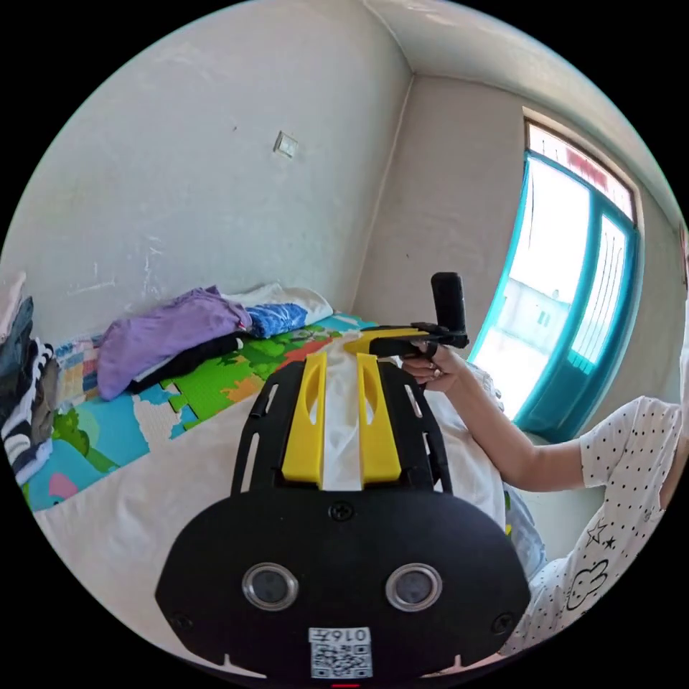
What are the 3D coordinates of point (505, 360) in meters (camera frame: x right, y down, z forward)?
(1.327, 0.079, 1.379)

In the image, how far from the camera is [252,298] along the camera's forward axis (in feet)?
2.39

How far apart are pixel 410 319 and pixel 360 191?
99.6 cm

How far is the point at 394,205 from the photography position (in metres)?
1.30

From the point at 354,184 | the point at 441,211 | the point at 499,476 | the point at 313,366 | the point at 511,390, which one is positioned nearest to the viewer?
the point at 313,366

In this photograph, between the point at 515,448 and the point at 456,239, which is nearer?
the point at 515,448

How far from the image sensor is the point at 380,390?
0.306 feet

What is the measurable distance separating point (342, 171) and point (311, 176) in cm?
25.0

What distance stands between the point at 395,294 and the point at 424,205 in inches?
29.00

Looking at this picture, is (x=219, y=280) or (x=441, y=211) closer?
(x=219, y=280)

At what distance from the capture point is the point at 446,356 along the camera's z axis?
0.887 feet

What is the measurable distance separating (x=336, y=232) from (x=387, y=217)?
0.56m

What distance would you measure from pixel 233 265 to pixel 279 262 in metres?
0.24

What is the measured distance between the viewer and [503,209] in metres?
0.94

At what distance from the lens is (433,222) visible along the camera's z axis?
1231mm

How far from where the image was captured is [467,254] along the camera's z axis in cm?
119.4

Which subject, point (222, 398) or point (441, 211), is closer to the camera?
point (222, 398)

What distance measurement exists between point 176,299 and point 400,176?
1.67 meters

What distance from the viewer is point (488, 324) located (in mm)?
1290

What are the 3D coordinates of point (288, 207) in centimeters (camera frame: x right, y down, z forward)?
(-25.6, -63.9, 75.3)

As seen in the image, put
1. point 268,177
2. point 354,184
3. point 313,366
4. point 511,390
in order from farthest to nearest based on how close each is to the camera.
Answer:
point 511,390 > point 354,184 > point 268,177 > point 313,366

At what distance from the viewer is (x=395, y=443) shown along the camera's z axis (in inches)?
2.76

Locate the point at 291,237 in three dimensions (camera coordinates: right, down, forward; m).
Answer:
(-0.259, -0.538, 0.859)
